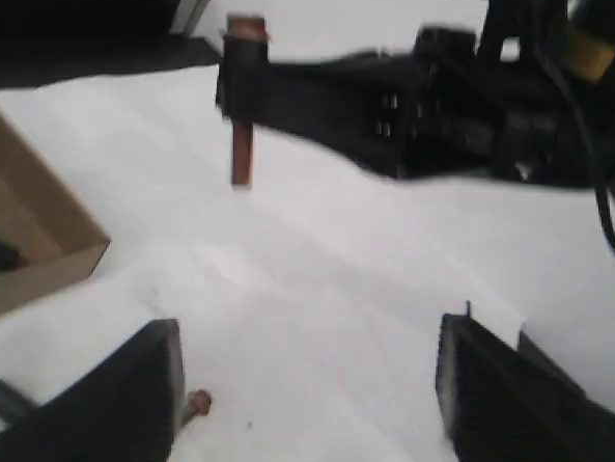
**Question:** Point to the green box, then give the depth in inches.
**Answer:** Not found.

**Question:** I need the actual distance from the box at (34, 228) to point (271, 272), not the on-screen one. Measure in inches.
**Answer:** 8.2

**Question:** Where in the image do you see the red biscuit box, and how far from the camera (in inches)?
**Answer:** No red biscuit box in view.

